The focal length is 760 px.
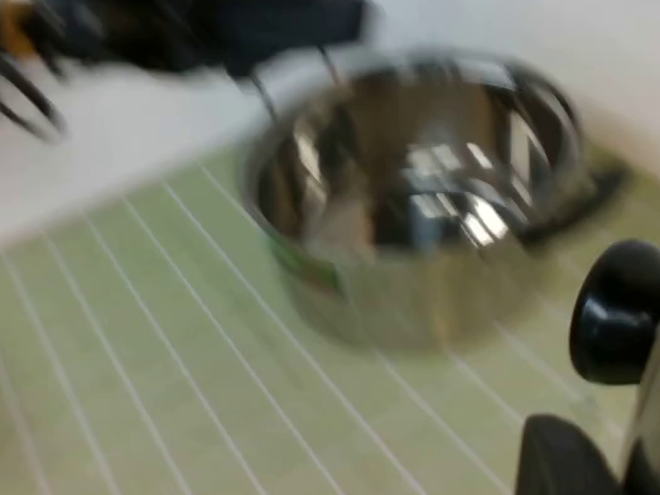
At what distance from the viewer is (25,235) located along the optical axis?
0.700 m

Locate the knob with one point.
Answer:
(622, 310)

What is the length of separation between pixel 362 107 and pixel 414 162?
63 mm

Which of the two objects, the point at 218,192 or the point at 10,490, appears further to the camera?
the point at 218,192

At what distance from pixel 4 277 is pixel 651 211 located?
537 millimetres

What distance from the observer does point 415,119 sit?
609 mm

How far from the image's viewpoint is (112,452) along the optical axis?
20.82 inches

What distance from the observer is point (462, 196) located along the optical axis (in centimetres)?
61.3

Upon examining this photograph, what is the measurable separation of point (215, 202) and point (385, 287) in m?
0.247

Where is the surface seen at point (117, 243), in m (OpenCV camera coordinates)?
(-0.188, -0.004, 0.672)

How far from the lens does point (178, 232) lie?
667 mm

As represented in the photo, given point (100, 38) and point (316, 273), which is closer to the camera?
point (100, 38)

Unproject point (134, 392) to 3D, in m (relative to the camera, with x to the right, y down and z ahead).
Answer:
(-0.144, 0.107, 0.560)

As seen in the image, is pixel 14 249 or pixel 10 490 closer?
pixel 10 490

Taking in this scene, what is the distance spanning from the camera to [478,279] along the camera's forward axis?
50.3 centimetres

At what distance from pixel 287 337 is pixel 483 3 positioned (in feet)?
1.072

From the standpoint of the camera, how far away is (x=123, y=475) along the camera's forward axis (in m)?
0.515

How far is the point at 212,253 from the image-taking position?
2.108 ft
